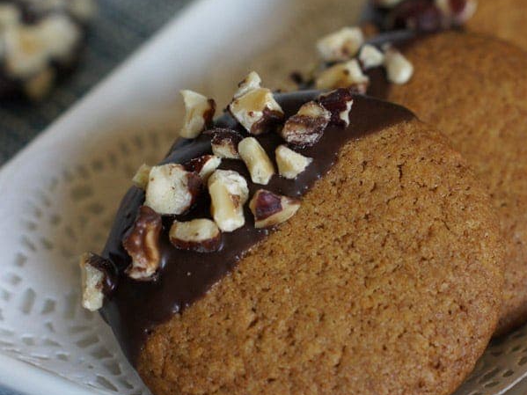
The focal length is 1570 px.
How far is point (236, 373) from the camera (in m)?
0.229
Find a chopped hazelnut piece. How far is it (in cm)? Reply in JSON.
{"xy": [144, 245], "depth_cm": 23.1}
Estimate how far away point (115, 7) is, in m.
0.354
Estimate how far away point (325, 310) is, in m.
0.231
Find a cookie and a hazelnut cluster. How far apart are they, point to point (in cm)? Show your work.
Cookie: at (302, 268), depth ≈ 23.4 cm
Hazelnut cluster: at (217, 179), depth ≈ 23.3 cm
Offset across the image ≈ 1.8 cm
Depth offset = 23.4 − 23.3 = 0.1 cm
Total distance = √(offset across the image² + depth offset²) = √(1.8² + 0.1²) = 1.8 cm
